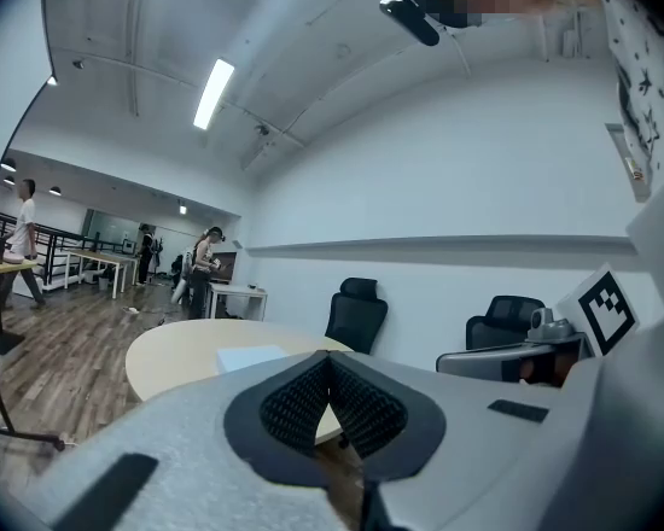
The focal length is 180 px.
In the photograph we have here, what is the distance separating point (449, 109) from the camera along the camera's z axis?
106.6 centimetres

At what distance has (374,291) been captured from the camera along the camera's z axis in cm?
135.7

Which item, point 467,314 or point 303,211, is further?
point 303,211

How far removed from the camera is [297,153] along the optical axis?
2.588m

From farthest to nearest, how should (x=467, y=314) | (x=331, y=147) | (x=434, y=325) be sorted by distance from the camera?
(x=331, y=147), (x=434, y=325), (x=467, y=314)

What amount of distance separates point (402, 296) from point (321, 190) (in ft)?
4.719

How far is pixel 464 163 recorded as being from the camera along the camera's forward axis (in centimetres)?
99.9

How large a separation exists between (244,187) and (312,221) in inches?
93.61

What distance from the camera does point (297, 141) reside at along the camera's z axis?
2.343 metres

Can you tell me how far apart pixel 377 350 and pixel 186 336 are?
128.7 cm

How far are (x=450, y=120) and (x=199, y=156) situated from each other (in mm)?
3928

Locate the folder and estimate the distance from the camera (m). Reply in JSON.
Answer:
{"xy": [252, 355], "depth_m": 0.562}

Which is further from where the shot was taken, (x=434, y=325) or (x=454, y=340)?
(x=434, y=325)

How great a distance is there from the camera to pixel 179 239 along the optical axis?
468.1 centimetres

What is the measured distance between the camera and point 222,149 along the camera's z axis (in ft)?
9.463

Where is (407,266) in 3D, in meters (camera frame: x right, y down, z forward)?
(0.571, 0.006, 1.332)

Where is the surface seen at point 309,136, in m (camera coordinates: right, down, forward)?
(-0.312, -1.873, 2.308)

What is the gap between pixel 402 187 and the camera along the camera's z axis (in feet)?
4.306
